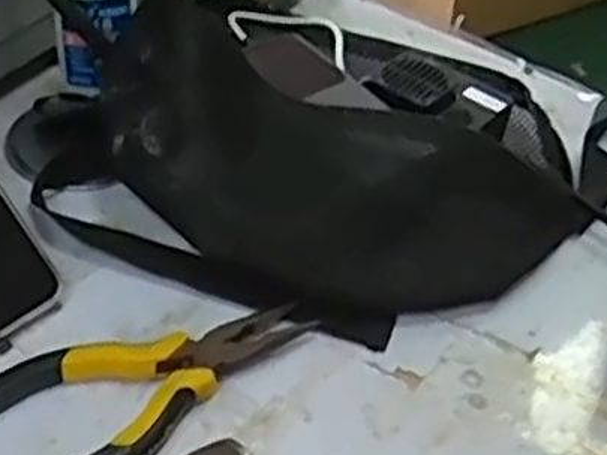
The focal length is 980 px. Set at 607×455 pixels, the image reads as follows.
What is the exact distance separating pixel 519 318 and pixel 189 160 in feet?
0.61

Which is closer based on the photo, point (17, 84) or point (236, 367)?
point (236, 367)

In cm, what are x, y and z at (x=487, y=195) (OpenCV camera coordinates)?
(9.5, -1.6, 51.5)

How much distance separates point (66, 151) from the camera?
1.784 ft

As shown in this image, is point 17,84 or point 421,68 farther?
point 17,84

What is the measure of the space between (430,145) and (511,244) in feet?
0.23

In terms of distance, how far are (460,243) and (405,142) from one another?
0.06 metres

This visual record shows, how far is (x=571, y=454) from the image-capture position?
0.45m

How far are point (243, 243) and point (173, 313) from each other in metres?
0.05

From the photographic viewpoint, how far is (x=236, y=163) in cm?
48.9

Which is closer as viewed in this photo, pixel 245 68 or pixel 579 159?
pixel 245 68

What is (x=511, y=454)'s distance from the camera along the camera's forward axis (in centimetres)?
44.3

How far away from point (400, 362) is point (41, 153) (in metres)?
0.24

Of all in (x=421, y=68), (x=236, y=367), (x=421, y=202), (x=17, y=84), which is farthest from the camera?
(x=17, y=84)

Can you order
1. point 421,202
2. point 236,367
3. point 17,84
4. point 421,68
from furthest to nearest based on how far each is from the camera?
point 17,84
point 421,68
point 421,202
point 236,367

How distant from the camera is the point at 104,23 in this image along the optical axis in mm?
573

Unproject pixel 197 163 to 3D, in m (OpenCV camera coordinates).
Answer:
(-0.052, -0.031, 0.483)

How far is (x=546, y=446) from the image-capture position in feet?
1.47

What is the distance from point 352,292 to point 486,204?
3.41 inches

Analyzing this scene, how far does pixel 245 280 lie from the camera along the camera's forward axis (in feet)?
1.60

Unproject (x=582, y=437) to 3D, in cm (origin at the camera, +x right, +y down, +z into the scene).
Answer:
(12.8, 9.7, 45.3)

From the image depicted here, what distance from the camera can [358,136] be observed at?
50.8cm

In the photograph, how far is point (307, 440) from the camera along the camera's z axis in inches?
17.20
